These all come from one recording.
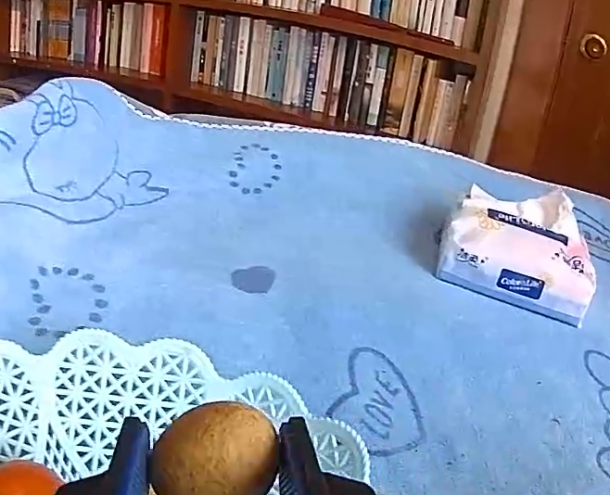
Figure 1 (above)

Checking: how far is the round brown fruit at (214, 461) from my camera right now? approx. 10.6 centimetres
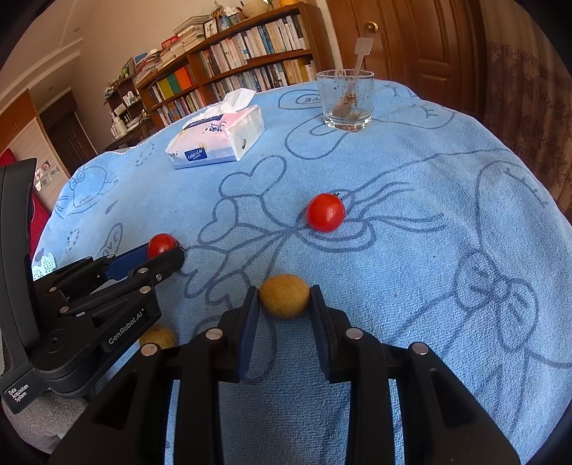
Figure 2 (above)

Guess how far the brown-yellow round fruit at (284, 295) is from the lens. approx. 11.0 centimetres
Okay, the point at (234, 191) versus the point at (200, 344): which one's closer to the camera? the point at (200, 344)
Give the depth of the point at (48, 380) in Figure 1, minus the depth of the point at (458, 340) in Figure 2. 13.6 centimetres
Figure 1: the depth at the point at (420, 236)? approx. 48.9 centimetres
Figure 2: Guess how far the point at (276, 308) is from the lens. approx. 11.1 centimetres
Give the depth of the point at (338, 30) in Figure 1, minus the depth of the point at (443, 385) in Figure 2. 132.5 centimetres
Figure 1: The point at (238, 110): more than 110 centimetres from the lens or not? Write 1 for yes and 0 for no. 1
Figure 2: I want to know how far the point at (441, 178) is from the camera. approx. 15.3 centimetres
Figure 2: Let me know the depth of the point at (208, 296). approx. 14.8 centimetres
